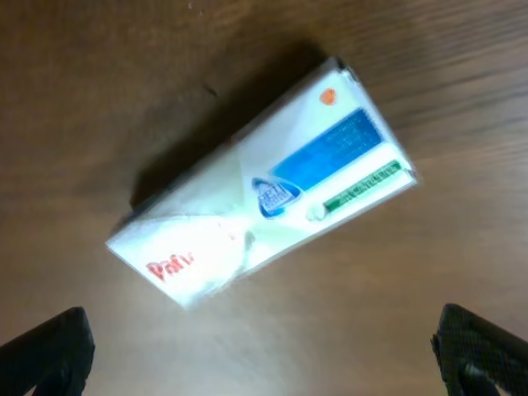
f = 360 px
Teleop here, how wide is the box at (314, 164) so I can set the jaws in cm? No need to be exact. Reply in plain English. The width across the box at (314, 164) works out to 5 centimetres.
